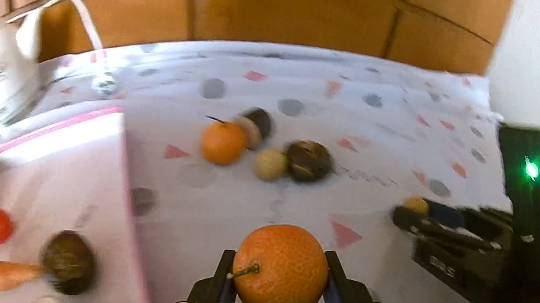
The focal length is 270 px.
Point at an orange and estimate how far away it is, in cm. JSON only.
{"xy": [281, 272], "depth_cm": 9.2}
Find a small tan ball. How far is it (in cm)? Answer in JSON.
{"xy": [270, 164], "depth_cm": 22.8}
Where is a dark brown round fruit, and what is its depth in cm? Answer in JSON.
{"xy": [68, 262], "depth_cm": 12.1}
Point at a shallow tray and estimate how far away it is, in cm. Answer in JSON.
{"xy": [91, 188], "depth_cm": 18.9}
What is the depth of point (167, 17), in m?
0.36
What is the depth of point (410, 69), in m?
0.50
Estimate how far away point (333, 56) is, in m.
0.46
